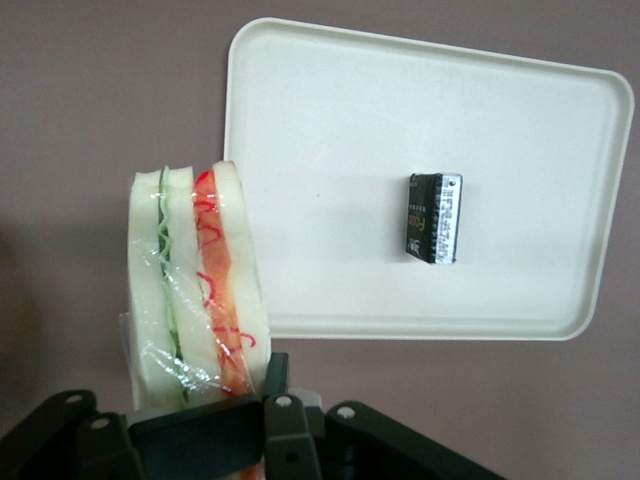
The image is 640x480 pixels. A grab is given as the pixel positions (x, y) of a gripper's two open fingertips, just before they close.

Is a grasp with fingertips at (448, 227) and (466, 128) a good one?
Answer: No

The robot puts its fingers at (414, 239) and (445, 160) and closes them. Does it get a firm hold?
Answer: No

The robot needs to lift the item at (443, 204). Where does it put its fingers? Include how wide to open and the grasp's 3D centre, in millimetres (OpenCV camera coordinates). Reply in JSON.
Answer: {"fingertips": [[419, 264], [437, 166]], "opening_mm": 87, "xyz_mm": [93, -25, 342]}

